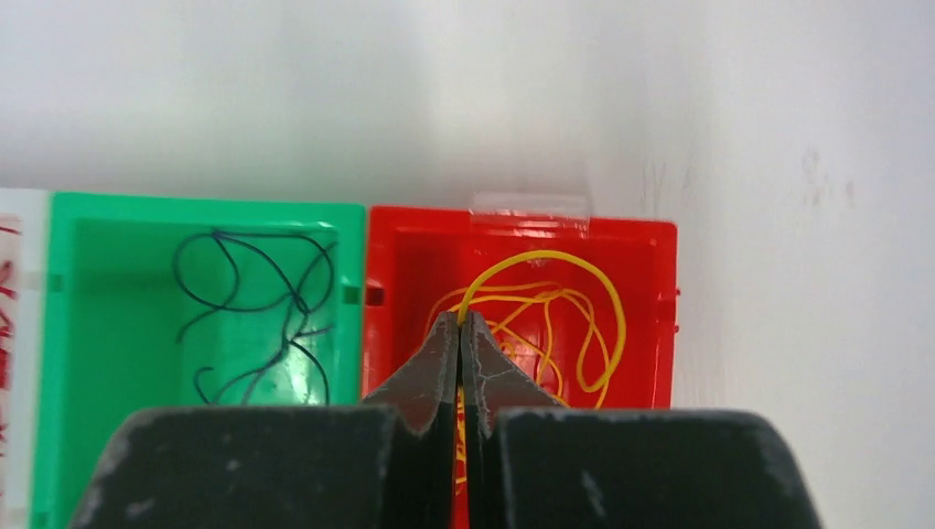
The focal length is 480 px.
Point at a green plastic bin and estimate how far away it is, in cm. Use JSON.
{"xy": [125, 357], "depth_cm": 21.0}
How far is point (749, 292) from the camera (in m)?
0.27
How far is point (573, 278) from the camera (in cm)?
25.1
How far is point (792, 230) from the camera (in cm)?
26.7
